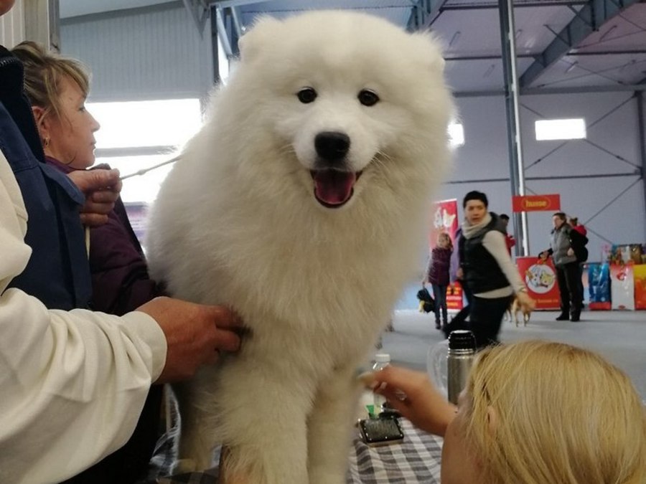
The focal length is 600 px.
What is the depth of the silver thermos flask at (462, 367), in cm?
196.5
